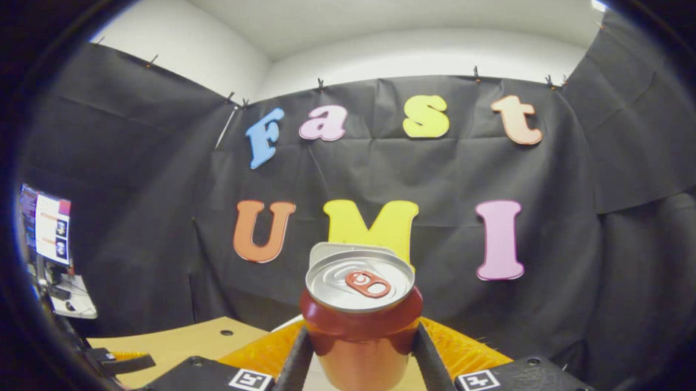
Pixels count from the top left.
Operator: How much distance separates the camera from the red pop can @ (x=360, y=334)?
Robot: 3.4 inches
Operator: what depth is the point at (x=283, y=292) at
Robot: 32.1 inches
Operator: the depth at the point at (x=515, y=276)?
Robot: 21.4 inches
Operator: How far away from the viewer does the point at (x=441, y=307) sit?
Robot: 24.6 inches
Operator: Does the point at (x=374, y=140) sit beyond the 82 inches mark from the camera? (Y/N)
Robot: N
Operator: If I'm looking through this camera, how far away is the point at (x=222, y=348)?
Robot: 22.3 inches
